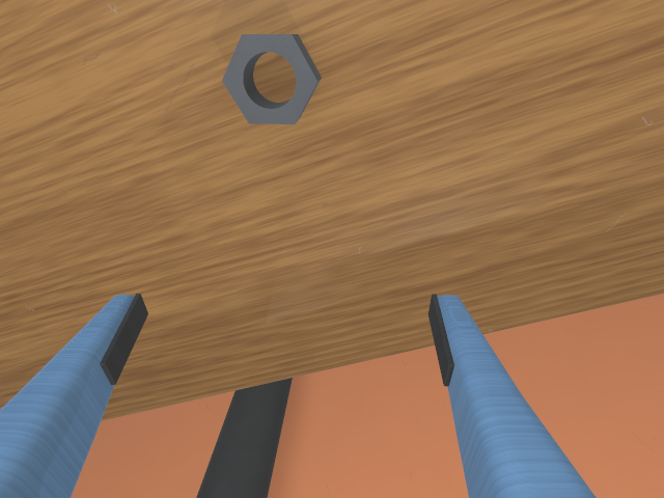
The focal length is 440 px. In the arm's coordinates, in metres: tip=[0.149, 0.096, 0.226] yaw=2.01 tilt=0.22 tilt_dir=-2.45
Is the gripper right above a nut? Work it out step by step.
Nut: pixel (247, 87)
Going straight down, the gripper lands at: (323, 176)
Error right in the image ≈ -0.033 m
Error up in the image ≈ 0.048 m
Image right, in the arm's axes = (cos(yaw), sin(yaw)) = (cos(2.01), sin(2.01)) = (-0.425, 0.905)
Image up, in the arm's axes = (-sin(yaw), cos(yaw)) = (-0.905, -0.425)
Move = error right × image right + error up × image up = -0.033 × (-0.425, 0.905) + 0.048 × (-0.905, -0.425) = (-0.029, -0.050) m
Goal = tip + move = (0.149, 0.096) + (-0.029, -0.050) = (0.120, 0.046) m
Distance to move = √((-0.029)² + (-0.050)²) = 0.058 m
Lined up (within 0.02 m)? 0.058 ≥ 0.02, so no
